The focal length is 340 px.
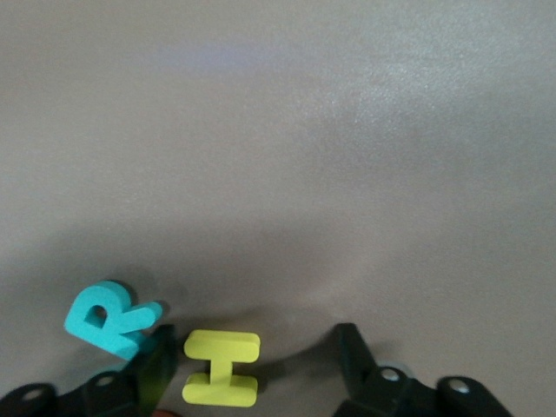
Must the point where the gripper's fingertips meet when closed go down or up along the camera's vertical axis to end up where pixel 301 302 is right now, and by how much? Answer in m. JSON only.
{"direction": "up", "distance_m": 0.019}

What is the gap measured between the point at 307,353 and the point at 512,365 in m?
0.09

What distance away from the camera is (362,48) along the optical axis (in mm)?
137

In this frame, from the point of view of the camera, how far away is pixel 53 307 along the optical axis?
147mm

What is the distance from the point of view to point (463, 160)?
141 millimetres

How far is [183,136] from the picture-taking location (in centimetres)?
14.0

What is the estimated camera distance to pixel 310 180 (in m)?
0.14

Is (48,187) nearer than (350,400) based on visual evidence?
No

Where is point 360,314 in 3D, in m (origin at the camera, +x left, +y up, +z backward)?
(-0.035, -0.046, -0.147)

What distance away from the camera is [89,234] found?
14.4 centimetres

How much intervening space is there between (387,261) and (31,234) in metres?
0.15

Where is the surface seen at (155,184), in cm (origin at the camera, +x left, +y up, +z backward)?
(5.2, 1.1, -14.2)

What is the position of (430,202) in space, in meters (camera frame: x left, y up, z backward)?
(-0.064, 0.003, -0.142)

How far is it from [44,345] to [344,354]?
13.2 centimetres

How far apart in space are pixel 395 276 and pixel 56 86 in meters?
0.16

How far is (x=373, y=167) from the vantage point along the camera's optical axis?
0.14m

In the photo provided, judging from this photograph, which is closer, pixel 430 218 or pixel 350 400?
pixel 350 400

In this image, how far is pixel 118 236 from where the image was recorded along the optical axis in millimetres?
144

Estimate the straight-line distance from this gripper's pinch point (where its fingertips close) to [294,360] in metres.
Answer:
0.02

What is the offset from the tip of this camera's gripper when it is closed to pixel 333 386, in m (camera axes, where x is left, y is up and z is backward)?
(-0.035, -0.019, 0.014)

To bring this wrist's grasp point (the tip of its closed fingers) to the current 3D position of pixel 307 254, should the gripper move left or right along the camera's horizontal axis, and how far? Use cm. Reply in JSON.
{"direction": "right", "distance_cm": 2.2}

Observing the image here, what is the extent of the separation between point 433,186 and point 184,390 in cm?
13.8

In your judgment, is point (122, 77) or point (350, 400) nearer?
point (350, 400)

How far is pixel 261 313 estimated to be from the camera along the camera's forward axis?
0.483 ft
